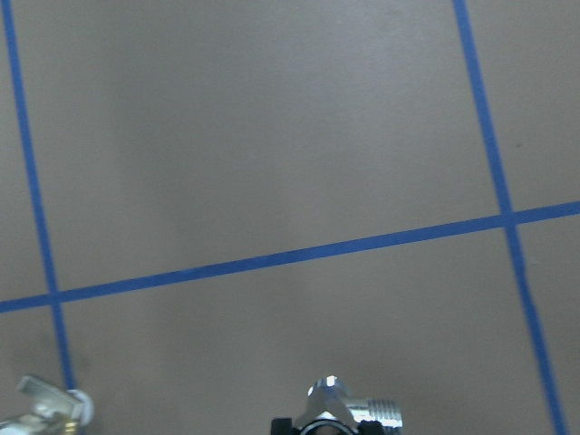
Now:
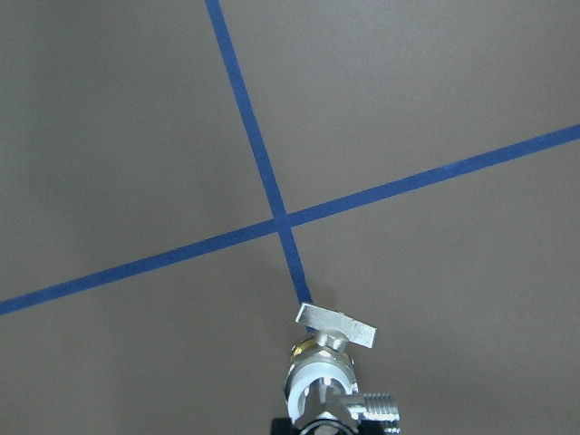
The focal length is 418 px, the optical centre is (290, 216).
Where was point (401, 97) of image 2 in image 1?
[289, 185]
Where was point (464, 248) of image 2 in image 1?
[334, 319]
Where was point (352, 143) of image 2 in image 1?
[246, 222]
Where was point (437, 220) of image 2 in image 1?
[313, 293]
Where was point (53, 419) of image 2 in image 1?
out of view
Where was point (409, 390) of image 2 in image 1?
out of view
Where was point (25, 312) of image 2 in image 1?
out of view
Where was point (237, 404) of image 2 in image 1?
out of view
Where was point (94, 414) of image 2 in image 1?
out of view
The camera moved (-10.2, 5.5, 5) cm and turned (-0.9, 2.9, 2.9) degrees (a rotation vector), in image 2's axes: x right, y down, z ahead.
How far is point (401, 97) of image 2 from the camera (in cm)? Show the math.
In image 1: (289, 185)
Lens distortion: small
With the camera's turn undone = (289, 185) rotated by (0.9, -2.9, -2.9) degrees = (266, 179)
Shift in x = 266 − 401 = -135 px
Pixels from centre = 266 − 290 = -24 px
Depth = (focal length × move right − pixels from centre × move ahead) ÷ shift = (418 × (-10.2) − (-24) × 5) ÷ (-135) = (-4263.6 − (-120)) ÷ (-135) = -4143.6 ÷ (-135) = 30.7 cm
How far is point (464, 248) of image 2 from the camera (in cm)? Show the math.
In image 1: (334, 319)
Lens distortion: small
With the camera's turn undone = (334, 319) rotated by (0.9, -2.9, -2.9) degrees = (318, 310)
Shift in x = 318 − 464 = -146 px
Pixels from centre = 318 − 290 = 28 px
Depth = (focal length × move right − pixels from centre × move ahead) ÷ shift = (418 × (-10.2) − 28 × 5) ÷ (-146) = (-4263.6 − 140) ÷ (-146) = -4403.6 ÷ (-146) = 30.2 cm
